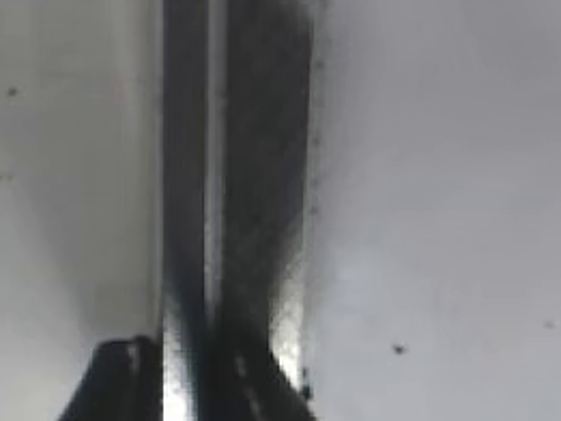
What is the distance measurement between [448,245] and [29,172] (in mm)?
45

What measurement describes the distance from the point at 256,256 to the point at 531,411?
37mm

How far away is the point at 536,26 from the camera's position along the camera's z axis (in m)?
0.11

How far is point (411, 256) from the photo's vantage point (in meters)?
0.12

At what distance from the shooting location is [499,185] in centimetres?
11.4

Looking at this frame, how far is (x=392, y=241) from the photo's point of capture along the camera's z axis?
11.5 cm

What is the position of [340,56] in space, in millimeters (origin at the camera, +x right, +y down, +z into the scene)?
(6, -15, 106)

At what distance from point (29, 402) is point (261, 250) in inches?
1.33

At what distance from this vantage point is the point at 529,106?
111mm

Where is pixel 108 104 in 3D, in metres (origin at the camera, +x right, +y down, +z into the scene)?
(-0.018, -0.011, 0.108)

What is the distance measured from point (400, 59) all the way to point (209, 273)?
3.0 centimetres

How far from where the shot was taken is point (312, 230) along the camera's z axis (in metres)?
0.11

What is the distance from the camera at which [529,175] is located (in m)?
0.11

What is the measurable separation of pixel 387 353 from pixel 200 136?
3.3cm

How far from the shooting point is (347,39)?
0.347 ft

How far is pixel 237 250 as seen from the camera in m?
0.11

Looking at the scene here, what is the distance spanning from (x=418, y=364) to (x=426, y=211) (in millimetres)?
18

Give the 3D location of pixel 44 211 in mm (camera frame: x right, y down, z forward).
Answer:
(-26, 0, 113)
